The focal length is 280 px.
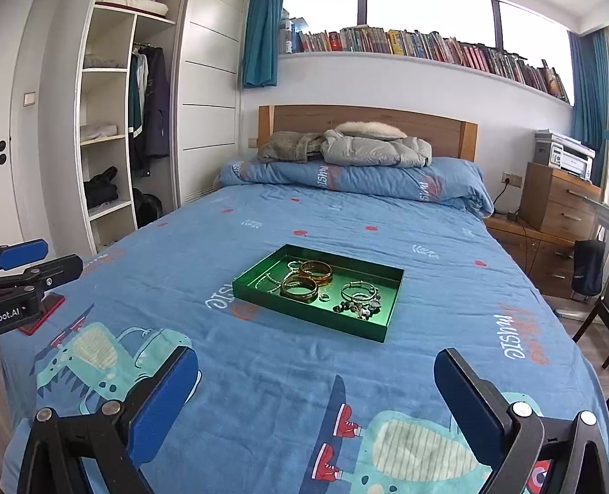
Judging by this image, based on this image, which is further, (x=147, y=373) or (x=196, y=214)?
(x=196, y=214)

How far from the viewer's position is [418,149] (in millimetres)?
1411

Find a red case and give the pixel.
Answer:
[45,313]

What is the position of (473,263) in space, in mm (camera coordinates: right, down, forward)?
(503, 43, 725)

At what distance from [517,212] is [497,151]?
0.481 metres

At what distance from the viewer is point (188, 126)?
1.568 meters

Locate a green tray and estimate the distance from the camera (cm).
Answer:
(309, 313), 46.5 cm

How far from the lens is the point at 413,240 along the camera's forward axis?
2.847 feet

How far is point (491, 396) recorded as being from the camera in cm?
6.4

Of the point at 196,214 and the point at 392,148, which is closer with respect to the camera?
the point at 196,214

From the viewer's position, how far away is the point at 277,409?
1.017 ft

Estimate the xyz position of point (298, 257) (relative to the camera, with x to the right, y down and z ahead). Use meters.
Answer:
(-0.015, 0.026, 0.696)

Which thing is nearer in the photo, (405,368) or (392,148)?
(405,368)

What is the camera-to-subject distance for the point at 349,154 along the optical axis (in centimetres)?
141.2

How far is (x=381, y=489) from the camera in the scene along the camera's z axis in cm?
20.5

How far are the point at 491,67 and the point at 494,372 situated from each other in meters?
2.082

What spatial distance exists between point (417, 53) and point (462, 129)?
0.643 m

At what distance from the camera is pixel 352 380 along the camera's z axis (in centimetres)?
35.0

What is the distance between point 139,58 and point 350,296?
1.727 m
